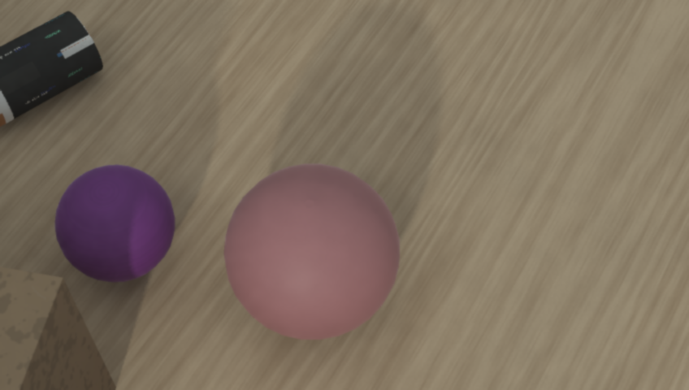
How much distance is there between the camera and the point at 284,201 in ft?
1.029

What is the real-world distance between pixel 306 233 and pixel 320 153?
88 millimetres

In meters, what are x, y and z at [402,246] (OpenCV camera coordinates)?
(0.021, 0.018, 0.369)

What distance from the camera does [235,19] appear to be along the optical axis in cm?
42.9

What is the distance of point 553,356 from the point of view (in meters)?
0.346

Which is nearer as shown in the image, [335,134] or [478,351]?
[478,351]

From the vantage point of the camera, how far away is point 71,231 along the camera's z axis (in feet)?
1.099

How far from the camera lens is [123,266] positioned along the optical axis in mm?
339

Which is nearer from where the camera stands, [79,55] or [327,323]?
[327,323]

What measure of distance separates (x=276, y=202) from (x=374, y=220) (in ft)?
0.101

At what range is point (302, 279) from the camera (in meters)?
0.308

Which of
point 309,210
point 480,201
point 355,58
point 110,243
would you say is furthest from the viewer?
point 355,58

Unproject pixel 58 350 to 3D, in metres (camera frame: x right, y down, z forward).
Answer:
(-0.078, 0.043, 0.283)

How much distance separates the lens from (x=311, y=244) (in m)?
0.307

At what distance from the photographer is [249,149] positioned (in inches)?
15.47

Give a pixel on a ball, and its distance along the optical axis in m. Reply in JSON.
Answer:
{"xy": [312, 251], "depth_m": 0.307}

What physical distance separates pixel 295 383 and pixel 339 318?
37 mm

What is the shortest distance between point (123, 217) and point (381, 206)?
0.083m
